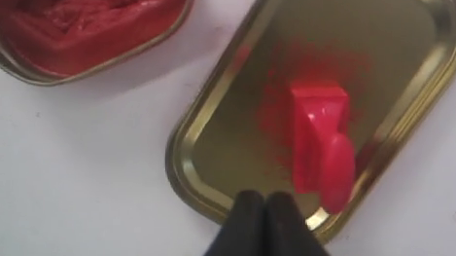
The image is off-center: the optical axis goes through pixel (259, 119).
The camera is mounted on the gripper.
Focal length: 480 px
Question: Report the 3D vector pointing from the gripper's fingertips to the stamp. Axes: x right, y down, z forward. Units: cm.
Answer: (1.9, -2.8, 4.4)

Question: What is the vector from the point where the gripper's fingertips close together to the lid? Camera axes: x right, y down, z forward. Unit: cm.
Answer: (4.3, -7.7, 7.8)

